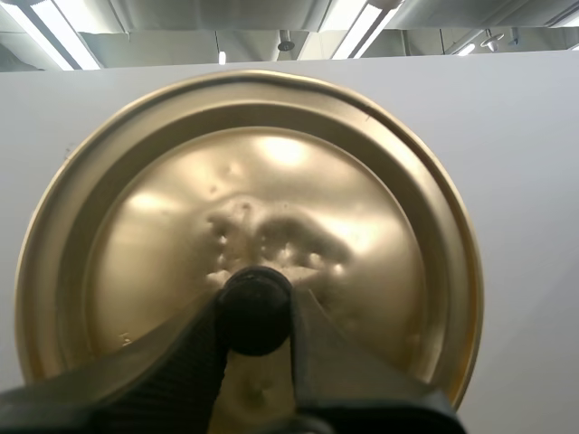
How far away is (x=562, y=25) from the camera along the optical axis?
315.0cm

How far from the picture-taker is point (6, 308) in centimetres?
35.3

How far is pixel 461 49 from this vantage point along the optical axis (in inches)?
137.14

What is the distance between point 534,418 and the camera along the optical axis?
490 millimetres

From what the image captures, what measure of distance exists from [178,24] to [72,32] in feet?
2.123

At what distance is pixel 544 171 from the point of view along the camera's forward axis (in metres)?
0.494

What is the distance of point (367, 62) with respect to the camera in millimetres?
451

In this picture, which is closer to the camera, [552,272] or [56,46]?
[552,272]

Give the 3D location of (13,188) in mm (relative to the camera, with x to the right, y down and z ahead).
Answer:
(-291, -28, 358)

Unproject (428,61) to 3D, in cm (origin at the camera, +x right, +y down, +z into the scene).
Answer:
(17.7, -20.7, 46.8)

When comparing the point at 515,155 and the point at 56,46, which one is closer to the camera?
the point at 515,155

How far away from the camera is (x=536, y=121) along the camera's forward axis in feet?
1.620

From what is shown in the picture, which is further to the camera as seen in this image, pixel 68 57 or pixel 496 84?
pixel 68 57

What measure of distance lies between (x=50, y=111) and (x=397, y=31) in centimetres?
392.1

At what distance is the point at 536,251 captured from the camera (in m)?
0.488

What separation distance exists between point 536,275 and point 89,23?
271.8 centimetres

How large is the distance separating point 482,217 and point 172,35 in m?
2.782
